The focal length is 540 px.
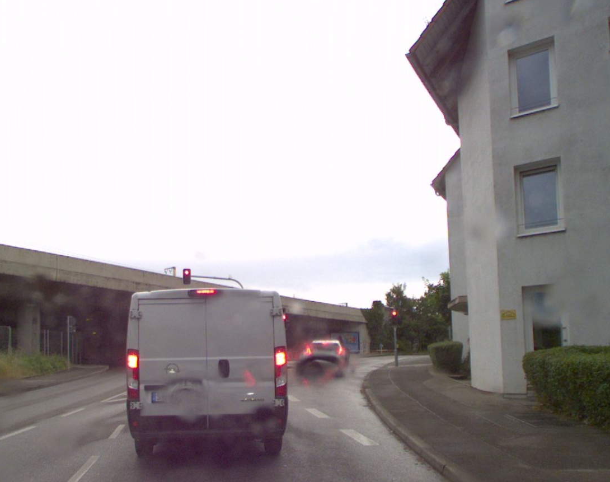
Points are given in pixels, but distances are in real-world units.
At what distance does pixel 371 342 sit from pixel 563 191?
207ft

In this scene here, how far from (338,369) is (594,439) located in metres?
16.7

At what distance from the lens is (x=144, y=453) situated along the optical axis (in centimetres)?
608

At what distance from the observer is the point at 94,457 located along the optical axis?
652 cm

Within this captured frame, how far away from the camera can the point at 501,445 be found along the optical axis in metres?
7.14

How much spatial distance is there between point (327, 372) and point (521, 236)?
45.0ft

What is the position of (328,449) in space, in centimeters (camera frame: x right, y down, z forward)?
(31, 293, 754)

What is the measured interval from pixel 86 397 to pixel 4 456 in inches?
344

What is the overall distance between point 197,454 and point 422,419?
4.85m

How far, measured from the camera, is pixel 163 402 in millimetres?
6351

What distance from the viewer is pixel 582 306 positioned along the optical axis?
12.6 meters

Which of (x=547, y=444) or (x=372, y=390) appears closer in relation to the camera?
(x=547, y=444)

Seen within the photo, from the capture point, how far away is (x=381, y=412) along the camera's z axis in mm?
10872

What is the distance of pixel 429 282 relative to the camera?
114ft

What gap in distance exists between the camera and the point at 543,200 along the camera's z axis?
13802mm

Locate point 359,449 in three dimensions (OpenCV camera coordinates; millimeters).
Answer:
(732, 2848, 7360)

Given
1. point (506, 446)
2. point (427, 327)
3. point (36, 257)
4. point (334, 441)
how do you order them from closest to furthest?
point (506, 446)
point (334, 441)
point (36, 257)
point (427, 327)

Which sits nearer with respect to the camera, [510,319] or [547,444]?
[547,444]

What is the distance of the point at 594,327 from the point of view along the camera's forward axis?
40.6 feet

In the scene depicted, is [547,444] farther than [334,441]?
No

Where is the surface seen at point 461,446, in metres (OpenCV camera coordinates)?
(2.00, 2.66, 7.19)

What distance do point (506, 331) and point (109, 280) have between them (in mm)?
30058

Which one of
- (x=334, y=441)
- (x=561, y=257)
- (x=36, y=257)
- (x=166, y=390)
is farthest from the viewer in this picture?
(x=36, y=257)
